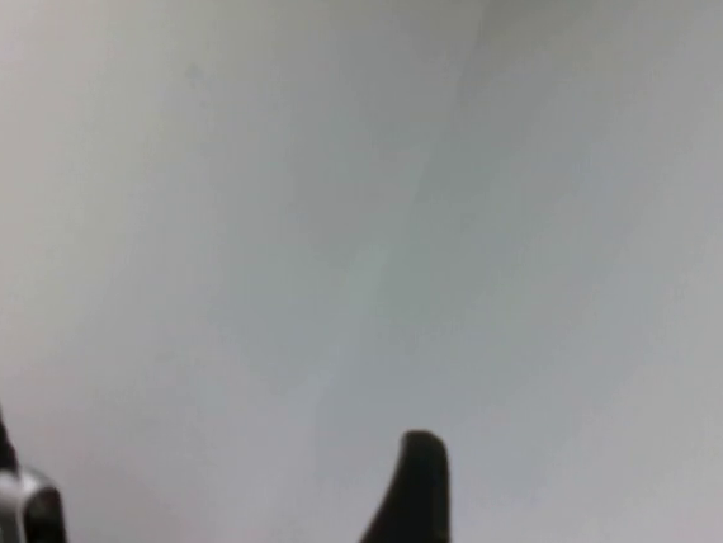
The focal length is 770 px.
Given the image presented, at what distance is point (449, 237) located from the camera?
2.768ft

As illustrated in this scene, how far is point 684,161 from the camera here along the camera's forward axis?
64.0 cm

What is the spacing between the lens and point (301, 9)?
0.858m

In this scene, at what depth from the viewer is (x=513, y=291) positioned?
29.29 inches

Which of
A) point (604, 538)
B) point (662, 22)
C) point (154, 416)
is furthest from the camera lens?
point (154, 416)

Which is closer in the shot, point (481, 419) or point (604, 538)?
point (604, 538)

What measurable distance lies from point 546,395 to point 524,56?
38.2 cm

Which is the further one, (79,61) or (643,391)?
(79,61)

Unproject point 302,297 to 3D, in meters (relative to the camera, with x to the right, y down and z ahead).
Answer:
(-0.069, 0.030, 0.899)

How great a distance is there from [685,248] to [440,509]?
1.903 feet

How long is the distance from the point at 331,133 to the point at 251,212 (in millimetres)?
131

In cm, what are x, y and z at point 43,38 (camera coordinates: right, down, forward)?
(-30.9, -22.7, 76.1)

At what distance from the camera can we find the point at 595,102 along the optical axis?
0.739 metres

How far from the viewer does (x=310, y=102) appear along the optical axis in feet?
2.878

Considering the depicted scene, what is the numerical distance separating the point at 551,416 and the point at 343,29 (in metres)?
0.491

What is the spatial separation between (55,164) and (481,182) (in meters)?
0.440

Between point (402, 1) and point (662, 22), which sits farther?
point (402, 1)

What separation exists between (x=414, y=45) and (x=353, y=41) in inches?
3.05

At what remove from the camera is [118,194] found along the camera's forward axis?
809mm

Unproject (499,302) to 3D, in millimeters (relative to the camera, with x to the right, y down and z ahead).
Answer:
(135, 31, 752)

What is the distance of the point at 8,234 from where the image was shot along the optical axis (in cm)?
77.3

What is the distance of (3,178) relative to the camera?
0.766 metres

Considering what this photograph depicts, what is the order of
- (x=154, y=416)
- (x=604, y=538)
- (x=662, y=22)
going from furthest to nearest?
(x=154, y=416) → (x=662, y=22) → (x=604, y=538)
